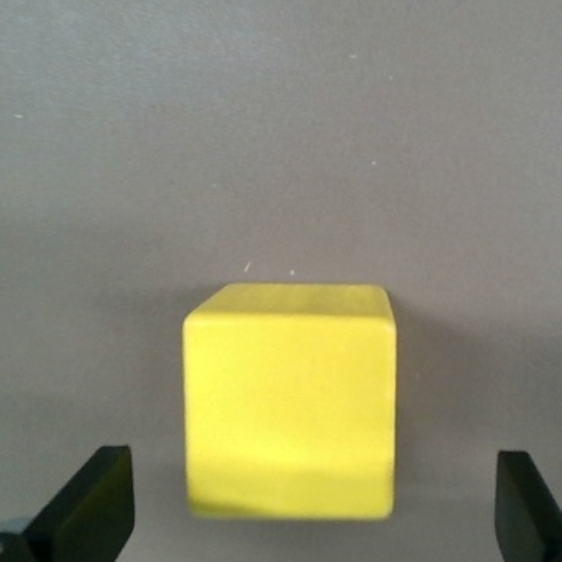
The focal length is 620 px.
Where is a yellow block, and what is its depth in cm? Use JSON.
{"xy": [290, 362], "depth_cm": 14.5}
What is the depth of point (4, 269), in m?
0.189
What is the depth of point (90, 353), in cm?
19.2
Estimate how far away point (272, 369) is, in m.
0.145
